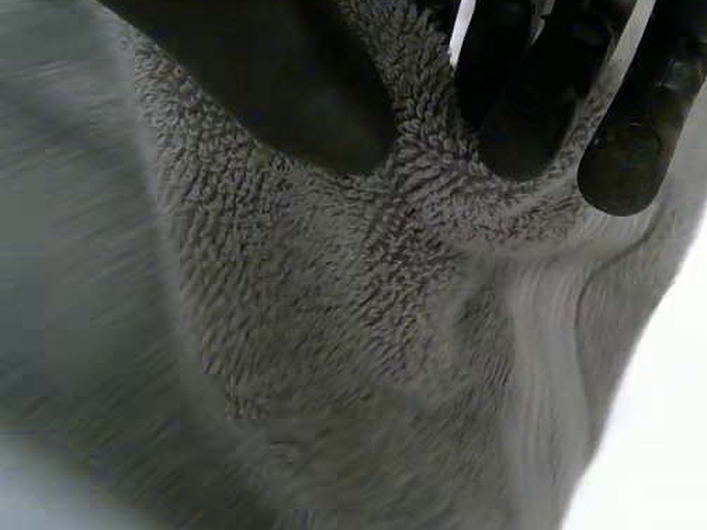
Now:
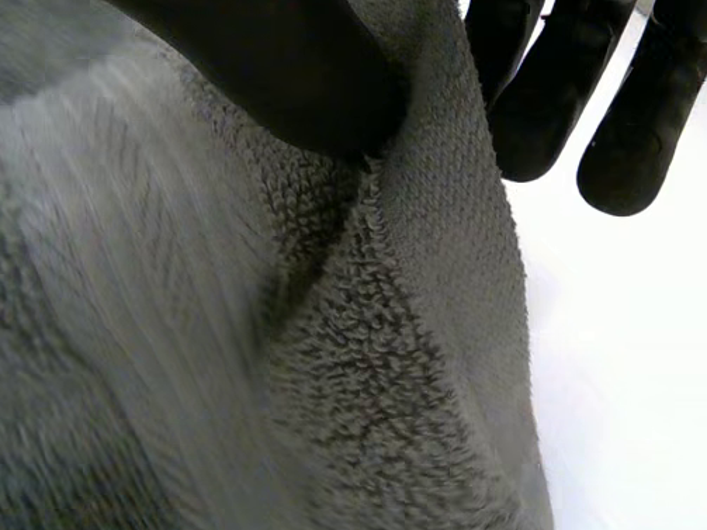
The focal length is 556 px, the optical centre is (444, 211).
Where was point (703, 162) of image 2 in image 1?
out of view
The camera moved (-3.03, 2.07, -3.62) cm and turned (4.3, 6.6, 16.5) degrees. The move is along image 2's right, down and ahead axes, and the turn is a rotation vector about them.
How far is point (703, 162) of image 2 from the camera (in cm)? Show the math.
Match in image 1: out of view, so can't triangulate
Depth by eye ≈ 52.3 cm
